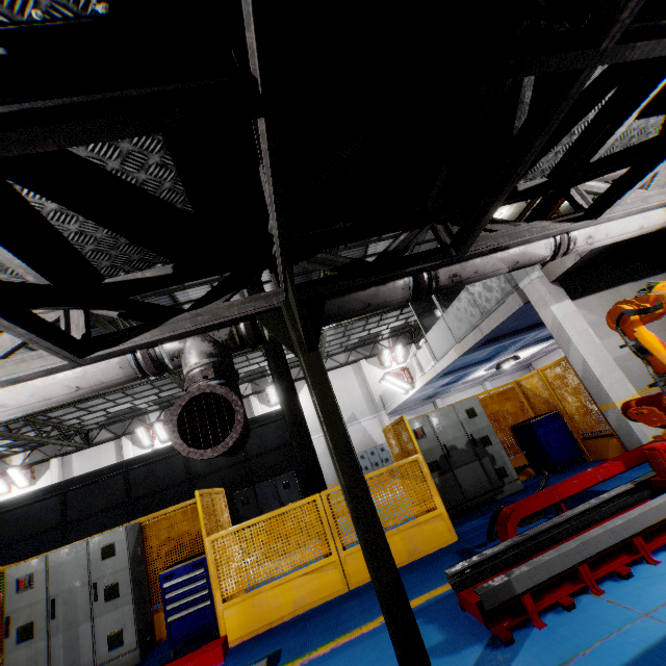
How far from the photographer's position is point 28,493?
36.5 ft

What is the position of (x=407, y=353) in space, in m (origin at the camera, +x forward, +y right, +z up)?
(24.80, 5.54, -1.51)

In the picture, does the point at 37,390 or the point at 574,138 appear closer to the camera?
the point at 37,390

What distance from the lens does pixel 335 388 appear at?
76.5 ft

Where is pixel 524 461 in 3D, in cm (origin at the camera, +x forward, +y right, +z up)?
(831, 479, -321)

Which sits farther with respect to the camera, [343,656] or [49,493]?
[49,493]

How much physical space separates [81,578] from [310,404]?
1686cm

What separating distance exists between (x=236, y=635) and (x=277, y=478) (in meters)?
6.28

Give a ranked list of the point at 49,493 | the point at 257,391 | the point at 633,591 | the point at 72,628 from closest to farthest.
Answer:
1. the point at 633,591
2. the point at 72,628
3. the point at 49,493
4. the point at 257,391

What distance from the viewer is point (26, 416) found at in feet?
46.3

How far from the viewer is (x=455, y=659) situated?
2.87 m

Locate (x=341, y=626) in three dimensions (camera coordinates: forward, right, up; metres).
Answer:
(4.23, 0.11, -3.73)

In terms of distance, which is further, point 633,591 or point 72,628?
point 72,628

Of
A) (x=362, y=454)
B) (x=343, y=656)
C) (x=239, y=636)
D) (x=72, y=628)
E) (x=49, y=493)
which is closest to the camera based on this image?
(x=343, y=656)

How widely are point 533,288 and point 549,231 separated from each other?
161 inches

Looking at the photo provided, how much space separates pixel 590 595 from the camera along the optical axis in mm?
3020

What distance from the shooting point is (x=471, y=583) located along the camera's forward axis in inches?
138

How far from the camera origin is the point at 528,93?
98.3 inches

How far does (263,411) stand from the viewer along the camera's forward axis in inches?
879

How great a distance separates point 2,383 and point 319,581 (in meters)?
5.09

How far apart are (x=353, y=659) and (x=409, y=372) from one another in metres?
13.9

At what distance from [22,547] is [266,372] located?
14091 mm

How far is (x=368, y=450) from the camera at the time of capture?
2123 centimetres
